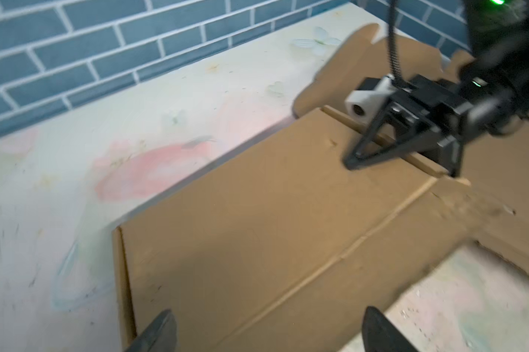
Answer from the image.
(1) How far away along the pointing direction is the cardboard seen at <267, 239> from the gripper fingertips?
A: 113 mm
B: 170 mm
Solution: A: 113 mm
